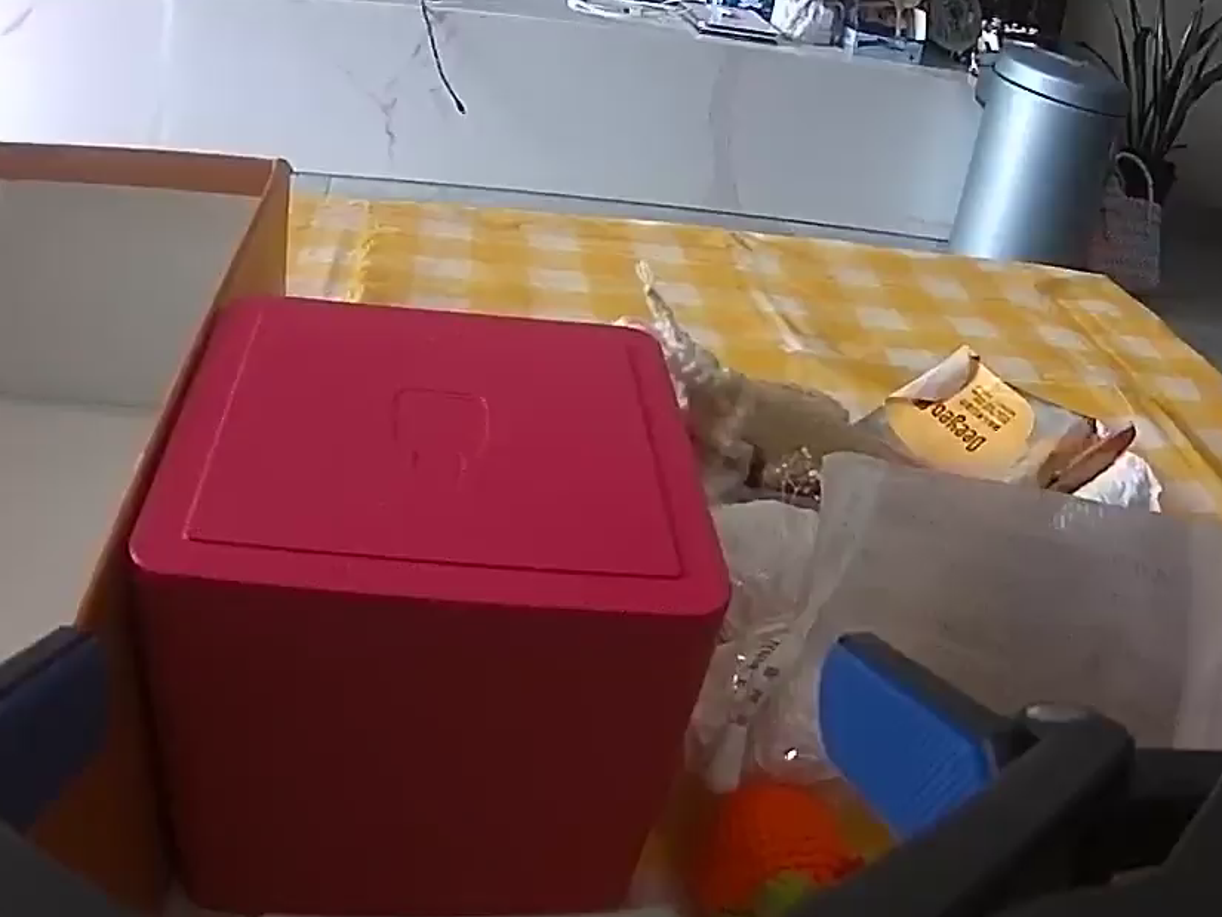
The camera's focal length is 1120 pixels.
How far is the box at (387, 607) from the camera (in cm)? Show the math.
Real size ≈ 10.9 cm
Edges: (139, 604), (722, 613)
Size in pixels = sqrt((722 - 139)^2 + (613 - 604)^2) = 583 px
Depth = focal length * real size / size in pixels = 1120 * 10.9 / 583 = 20.9 cm
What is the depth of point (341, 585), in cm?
19.9
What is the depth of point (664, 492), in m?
0.235
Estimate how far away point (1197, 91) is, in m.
1.720
